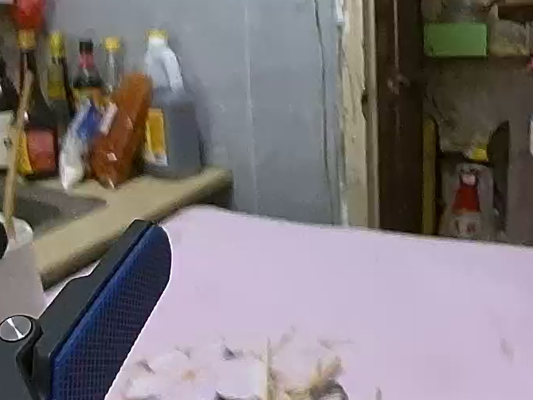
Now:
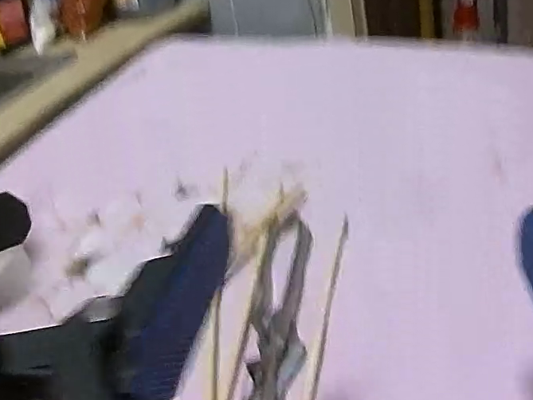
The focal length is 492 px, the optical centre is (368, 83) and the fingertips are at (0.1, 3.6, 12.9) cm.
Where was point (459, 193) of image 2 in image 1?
[475, 374]
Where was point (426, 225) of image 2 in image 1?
out of view
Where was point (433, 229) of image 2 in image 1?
out of view
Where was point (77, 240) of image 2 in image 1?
[129, 382]
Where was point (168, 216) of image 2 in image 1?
[219, 372]
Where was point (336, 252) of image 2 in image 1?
out of view
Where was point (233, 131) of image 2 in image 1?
[272, 306]
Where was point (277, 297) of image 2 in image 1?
out of view
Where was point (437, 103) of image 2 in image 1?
[453, 295]
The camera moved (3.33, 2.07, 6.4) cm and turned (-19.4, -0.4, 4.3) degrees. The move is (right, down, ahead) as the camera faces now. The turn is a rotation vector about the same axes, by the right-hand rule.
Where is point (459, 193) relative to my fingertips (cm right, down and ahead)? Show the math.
Same point in image 1: (475, 374)
Lens distortion: too large to triangulate
Depth: about 28.5 cm
Right of the camera: about 5.4 cm
Down from the camera: about 6.5 cm
From the fingertips = (right, down, depth) - fingertips = (5.4, 6.5, 28.5) - (0.1, 3.6, 12.9) = (5.3, 2.9, 15.6) cm
Between the fingers? no
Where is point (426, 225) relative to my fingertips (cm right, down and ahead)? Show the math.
Same point in image 1: out of view, so can't triangulate
Depth: about 26.3 cm
Right of the camera: about 3.2 cm
Down from the camera: about 7.8 cm
From the fingertips = (right, down, depth) - fingertips = (3.2, 7.8, 26.3) - (0.1, 3.6, 12.9) = (3.1, 4.2, 13.4) cm
Between the fingers? no
